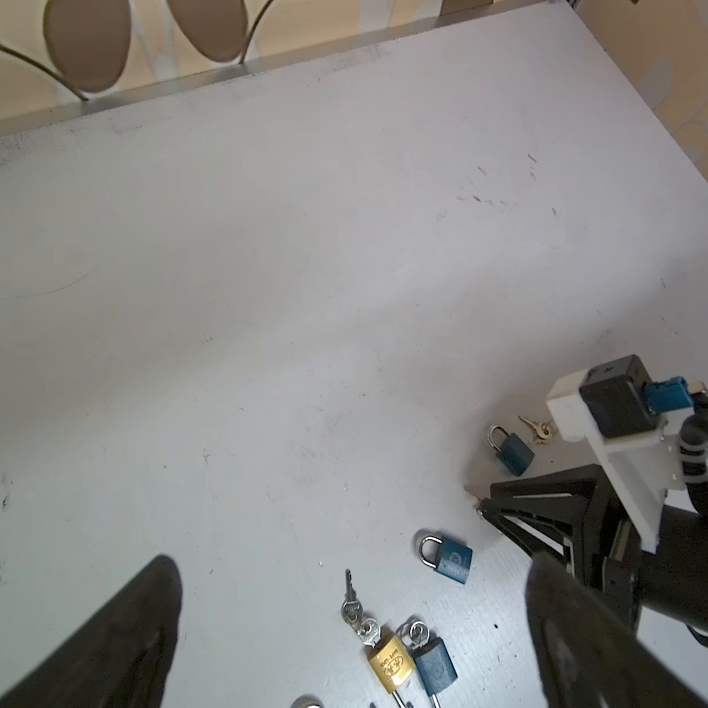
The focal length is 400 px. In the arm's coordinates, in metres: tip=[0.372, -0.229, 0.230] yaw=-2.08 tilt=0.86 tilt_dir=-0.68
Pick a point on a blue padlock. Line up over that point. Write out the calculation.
Blue padlock: pixel (453, 556)
Where the gripper would land: (292, 543)
Error right in the picture ≈ 0.120 m
Error up in the picture ≈ -0.010 m
Picture right, in the arm's axes = (cos(yaw), sin(yaw)) = (cos(-2.08), sin(-2.08)) = (-0.487, -0.873)
Picture up, in the arm's axes = (-sin(yaw), cos(yaw)) = (0.873, -0.487)
Move = error right * picture right + error up * picture up = 0.120 * (-0.487, -0.873) + (-0.010) * (0.873, -0.487) = (-0.067, -0.100) m
New position = tip + move = (0.372, -0.229) + (-0.067, -0.100) = (0.305, -0.329) m
Length of the move = sqrt((-0.067)^2 + (-0.100)^2) = 0.120 m
Lined up before the move (within 0.02 m)? 0.120 >= 0.02, so no
